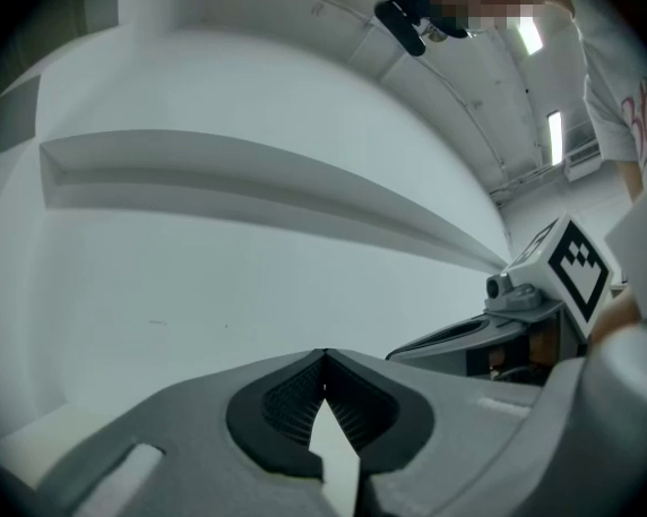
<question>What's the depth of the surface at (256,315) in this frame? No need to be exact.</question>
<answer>~42 cm</answer>
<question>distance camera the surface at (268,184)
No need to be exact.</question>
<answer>~53 cm</answer>
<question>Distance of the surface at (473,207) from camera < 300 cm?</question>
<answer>Yep</answer>
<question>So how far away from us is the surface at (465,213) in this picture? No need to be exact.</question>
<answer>~99 cm</answer>
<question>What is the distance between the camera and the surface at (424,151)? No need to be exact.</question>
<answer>~97 cm</answer>
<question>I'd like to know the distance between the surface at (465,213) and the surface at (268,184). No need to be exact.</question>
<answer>~129 cm</answer>
